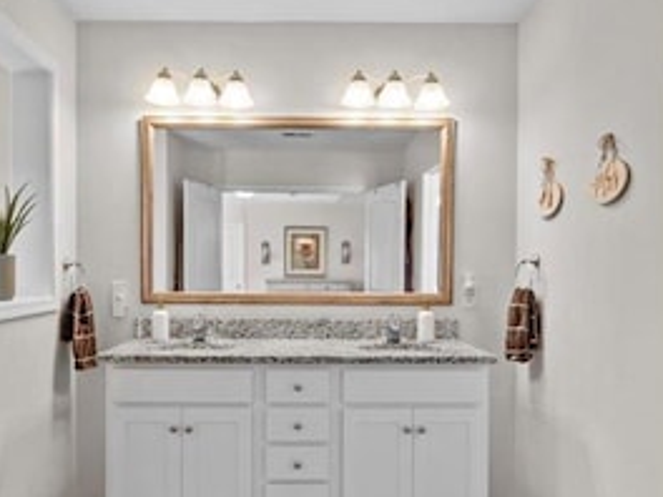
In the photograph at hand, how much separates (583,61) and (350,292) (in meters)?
1.46

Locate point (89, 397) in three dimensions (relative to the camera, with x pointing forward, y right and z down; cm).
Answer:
(368, -113, 70)

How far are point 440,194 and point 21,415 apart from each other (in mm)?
2069

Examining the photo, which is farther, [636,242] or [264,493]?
[264,493]

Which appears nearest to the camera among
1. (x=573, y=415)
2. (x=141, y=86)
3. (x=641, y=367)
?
(x=641, y=367)

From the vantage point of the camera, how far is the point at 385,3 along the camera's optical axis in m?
3.49

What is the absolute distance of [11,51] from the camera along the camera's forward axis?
10.1ft

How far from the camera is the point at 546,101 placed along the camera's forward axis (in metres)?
3.41

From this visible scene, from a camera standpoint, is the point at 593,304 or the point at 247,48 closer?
the point at 593,304

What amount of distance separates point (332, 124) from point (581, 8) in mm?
1217

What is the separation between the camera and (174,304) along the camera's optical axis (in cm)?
374

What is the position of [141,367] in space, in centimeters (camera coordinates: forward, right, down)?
(310, -74, 47)

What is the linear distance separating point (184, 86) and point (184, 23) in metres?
0.29

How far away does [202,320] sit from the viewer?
3.75 meters

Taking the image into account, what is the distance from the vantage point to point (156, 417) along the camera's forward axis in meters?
3.07

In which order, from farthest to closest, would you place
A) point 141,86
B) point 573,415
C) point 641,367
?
point 141,86 → point 573,415 → point 641,367

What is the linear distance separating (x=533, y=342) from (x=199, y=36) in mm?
2039

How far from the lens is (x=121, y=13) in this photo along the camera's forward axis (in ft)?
11.8

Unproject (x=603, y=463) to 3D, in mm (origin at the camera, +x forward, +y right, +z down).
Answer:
(2736, 912, 725)

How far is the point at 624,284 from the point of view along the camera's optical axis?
2581mm

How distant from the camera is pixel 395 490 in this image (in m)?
3.11

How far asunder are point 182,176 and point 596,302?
6.39 feet

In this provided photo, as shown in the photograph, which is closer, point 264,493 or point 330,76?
point 264,493
